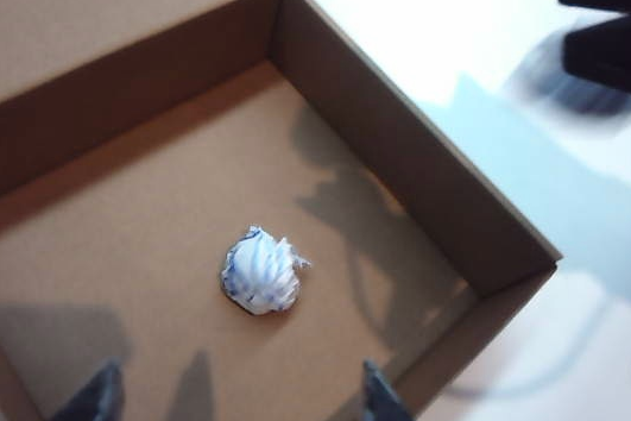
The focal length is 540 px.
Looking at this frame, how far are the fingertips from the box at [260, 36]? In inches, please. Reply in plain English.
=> The separation between the fingertips and the box at [260, 36] measures 9.2 inches.
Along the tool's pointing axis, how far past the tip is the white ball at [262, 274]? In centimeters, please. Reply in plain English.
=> The along-axis distance from the fingertips to the white ball at [262, 274] works out to 12.0 centimeters.
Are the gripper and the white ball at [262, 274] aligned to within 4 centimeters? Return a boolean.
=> False
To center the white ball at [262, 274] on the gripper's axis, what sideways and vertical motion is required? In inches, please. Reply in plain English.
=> Aligning the claw with the white ball at [262, 274] in the end effector's frame takes 0.2 inches left and 3.0 inches down.
